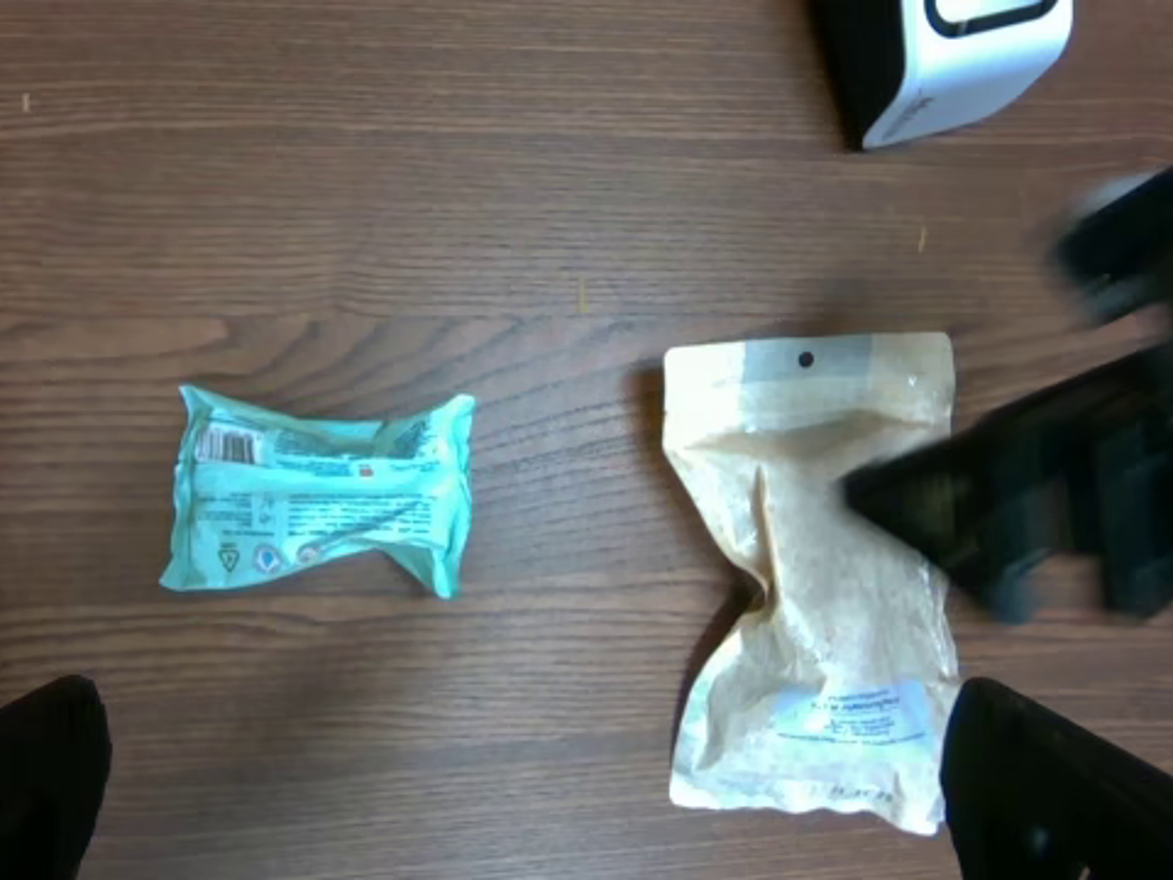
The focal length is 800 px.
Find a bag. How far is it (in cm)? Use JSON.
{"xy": [822, 693], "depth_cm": 35.0}
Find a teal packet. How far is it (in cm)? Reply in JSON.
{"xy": [301, 492], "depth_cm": 31.9}
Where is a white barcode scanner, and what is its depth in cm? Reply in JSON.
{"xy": [937, 59], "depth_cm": 34.7}
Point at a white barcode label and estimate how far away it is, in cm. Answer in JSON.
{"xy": [226, 443], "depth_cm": 32.1}
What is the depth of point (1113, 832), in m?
0.065
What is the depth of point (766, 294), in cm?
39.2
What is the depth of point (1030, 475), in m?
0.236
